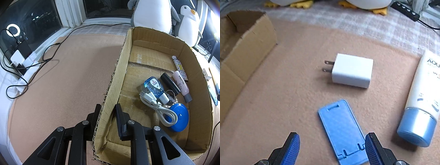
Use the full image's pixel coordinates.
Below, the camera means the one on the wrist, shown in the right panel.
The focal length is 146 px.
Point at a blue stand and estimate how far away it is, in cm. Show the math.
Location: (343, 134)
Opposite edges: (329, 141), (360, 128)
Span in the image = sqrt((360 - 329)^2 + (141 - 128)^2) = 34 px
Real span: about 3.7 cm
Depth = focal length * real span / span in the image = 146 * 3.7 / 34 = 15.9 cm
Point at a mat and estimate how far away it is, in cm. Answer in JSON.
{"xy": [284, 99], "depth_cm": 18.7}
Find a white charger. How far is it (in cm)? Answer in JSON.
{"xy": [352, 70], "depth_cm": 16.9}
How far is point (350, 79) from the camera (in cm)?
17.1
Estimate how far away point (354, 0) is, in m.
0.239
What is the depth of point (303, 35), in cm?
23.8
